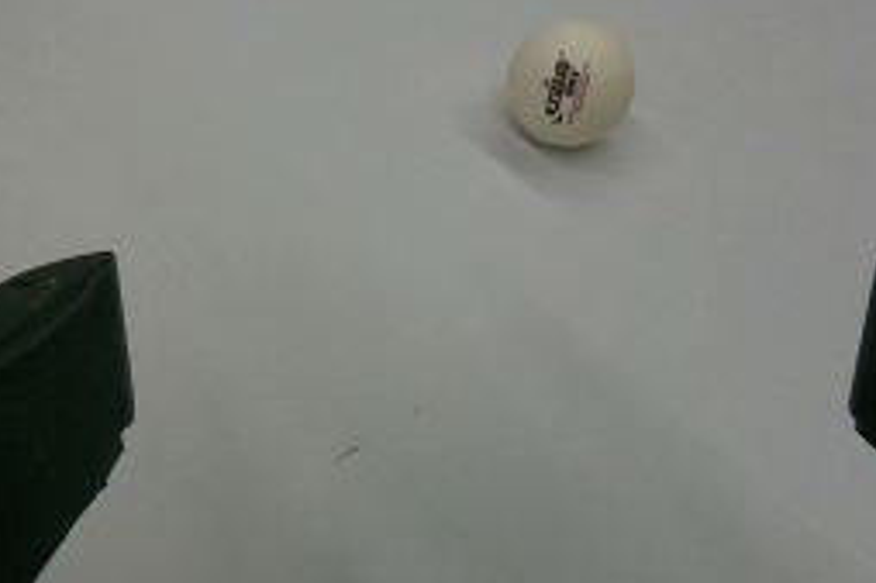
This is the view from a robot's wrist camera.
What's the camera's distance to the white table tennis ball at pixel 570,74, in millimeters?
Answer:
~218 mm
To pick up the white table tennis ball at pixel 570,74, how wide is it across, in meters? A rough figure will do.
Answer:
~0.04 m
